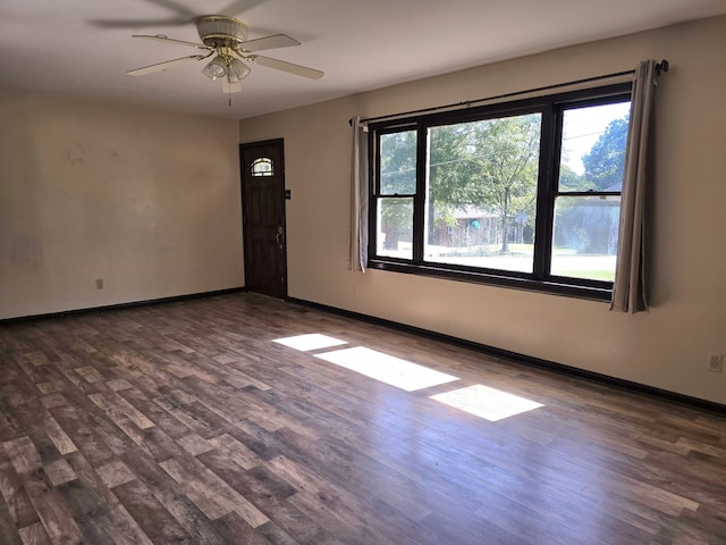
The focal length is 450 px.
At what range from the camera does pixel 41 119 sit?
5.01 metres

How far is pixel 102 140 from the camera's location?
5449mm

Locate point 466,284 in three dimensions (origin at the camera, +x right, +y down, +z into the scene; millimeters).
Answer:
(978, 112, 4246)

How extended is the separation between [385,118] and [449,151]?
2.78ft

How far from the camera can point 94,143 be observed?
17.7 feet

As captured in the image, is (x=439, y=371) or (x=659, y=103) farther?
(x=439, y=371)

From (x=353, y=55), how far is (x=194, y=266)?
3977mm

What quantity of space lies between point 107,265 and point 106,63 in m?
2.67

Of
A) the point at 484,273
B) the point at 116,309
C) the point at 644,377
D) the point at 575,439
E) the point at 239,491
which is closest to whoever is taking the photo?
the point at 239,491

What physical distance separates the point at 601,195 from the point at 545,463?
204 centimetres

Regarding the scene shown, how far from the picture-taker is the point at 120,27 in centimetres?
301

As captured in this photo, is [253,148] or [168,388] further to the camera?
[253,148]

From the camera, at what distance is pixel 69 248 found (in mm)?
5324

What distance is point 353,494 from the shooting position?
214 cm

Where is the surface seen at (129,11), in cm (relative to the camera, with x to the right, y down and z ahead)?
(-143, -159, 276)

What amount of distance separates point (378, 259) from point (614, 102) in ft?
8.84

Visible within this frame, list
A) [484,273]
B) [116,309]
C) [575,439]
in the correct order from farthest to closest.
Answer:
[116,309] > [484,273] > [575,439]

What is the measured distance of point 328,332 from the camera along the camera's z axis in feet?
15.9

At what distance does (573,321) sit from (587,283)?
0.32m

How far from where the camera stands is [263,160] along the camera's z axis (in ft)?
20.8

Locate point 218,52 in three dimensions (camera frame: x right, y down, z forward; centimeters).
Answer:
(-96, -145, 298)

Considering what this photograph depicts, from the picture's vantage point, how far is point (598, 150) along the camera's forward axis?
3383 mm
